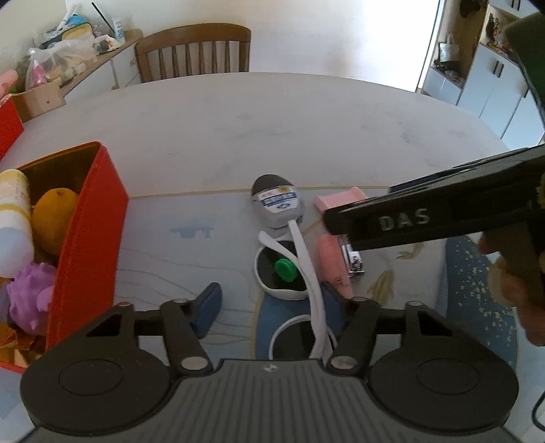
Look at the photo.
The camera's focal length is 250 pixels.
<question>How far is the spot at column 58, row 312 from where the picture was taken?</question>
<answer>Estimated at 9.2 cm.</answer>
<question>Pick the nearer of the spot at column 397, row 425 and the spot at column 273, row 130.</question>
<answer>The spot at column 397, row 425, I think.</answer>
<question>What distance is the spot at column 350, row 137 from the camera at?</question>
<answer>28.2 cm from the camera.</answer>
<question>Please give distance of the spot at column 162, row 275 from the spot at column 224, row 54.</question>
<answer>Roughly 95.2 cm in a straight line.</answer>
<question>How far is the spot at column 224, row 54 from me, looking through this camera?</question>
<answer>Looks like 80.7 cm.</answer>
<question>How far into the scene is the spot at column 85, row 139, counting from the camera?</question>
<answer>It's 28.3 cm away.</answer>
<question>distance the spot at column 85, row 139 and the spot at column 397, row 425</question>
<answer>41.9 cm or so.</answer>
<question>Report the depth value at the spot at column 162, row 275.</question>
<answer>The camera is 17.2 cm from the spot at column 162, row 275.</answer>
